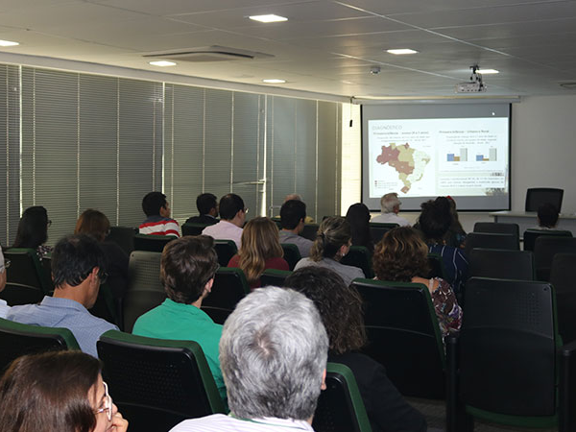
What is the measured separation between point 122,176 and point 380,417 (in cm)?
840

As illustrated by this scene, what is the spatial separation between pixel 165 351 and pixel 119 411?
0.38 meters

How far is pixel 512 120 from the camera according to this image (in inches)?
540

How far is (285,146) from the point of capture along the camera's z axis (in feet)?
43.3

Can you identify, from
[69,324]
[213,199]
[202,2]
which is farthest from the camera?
[213,199]

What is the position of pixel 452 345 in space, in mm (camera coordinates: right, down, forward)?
(824, 646, 3768)

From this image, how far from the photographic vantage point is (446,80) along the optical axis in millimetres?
10717

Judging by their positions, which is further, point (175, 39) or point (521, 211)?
point (521, 211)

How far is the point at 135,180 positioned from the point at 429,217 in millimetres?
6081

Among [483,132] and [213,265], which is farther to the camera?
[483,132]

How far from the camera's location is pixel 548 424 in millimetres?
3622

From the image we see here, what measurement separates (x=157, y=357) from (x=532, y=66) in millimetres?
7946

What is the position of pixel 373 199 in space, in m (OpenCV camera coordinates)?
(1.58, -0.31, 13.90)

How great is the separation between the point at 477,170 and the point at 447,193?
0.67 m

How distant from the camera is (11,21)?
638 centimetres

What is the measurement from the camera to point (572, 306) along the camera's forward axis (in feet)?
15.8

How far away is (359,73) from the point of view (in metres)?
10.1

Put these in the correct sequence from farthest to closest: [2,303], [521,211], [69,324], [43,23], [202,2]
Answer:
[521,211], [43,23], [202,2], [2,303], [69,324]

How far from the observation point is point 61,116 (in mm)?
9520

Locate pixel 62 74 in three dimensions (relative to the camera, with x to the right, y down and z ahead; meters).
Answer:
(-2.79, -1.76, 9.49)

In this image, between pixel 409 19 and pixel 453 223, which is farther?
pixel 453 223

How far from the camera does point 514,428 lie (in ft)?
14.6

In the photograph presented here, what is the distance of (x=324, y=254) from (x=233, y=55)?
13.7 feet
